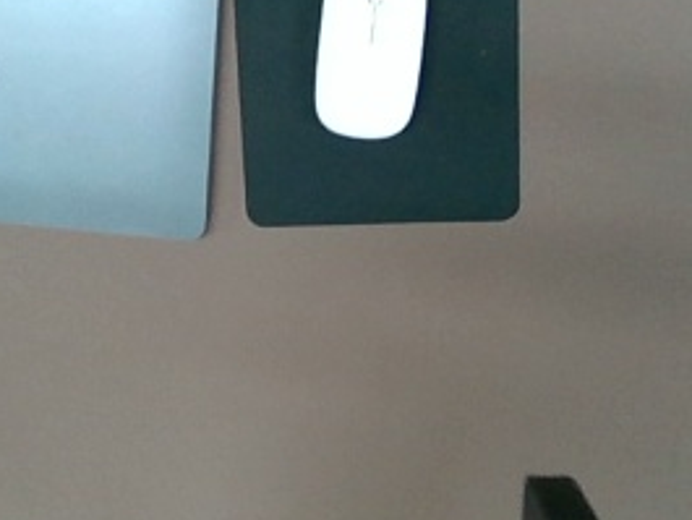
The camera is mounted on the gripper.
* **point-to-point distance the white mouse at column 369, row 37–the spot at column 458, row 503:** 308 millimetres.
* **camera depth of the white mouse at column 369, row 37:** 564 millimetres.
* **the spot at column 244, row 414 camera depth:** 659 millimetres.
* **depth reading for the spot at column 429, row 66:** 588 millimetres.
* **camera-to-spot at column 97, row 283 distance:** 632 millimetres.
